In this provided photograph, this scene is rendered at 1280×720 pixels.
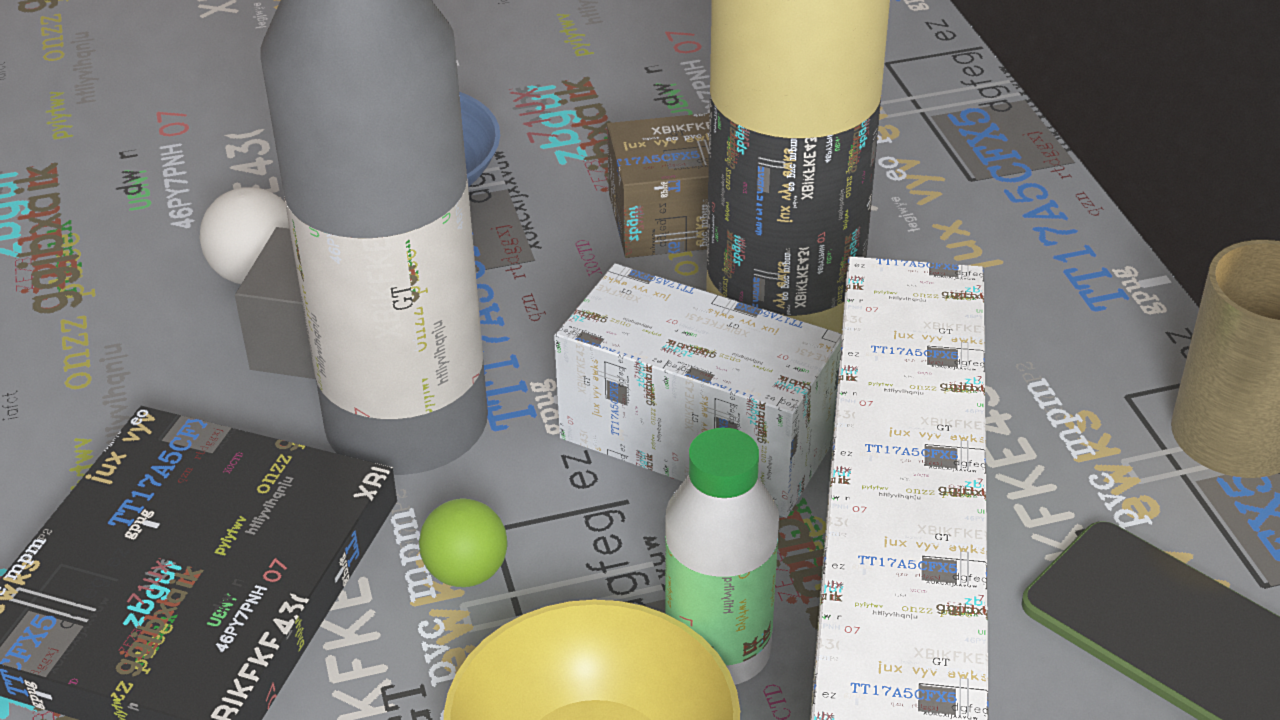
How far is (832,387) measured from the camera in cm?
92.4

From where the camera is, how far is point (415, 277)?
2.839ft

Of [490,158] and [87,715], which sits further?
[490,158]

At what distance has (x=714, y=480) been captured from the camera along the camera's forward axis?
766mm

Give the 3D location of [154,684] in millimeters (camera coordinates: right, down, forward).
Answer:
(-217, 145, 811)

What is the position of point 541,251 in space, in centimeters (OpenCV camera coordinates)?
(-5.9, -6.5, 108.7)

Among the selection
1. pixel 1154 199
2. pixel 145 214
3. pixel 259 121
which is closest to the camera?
pixel 145 214

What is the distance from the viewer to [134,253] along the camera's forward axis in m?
1.089

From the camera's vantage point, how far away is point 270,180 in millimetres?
1144

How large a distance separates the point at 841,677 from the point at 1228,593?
34.1 cm

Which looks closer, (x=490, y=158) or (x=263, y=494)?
(x=263, y=494)

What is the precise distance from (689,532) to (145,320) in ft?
1.350

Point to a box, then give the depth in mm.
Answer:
[660,183], 1048 mm

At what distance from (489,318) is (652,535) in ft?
0.637

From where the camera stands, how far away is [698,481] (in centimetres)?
77.2

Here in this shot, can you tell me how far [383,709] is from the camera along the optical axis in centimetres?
83.2

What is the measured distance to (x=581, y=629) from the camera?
0.829 meters

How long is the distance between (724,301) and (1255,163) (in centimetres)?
62.2
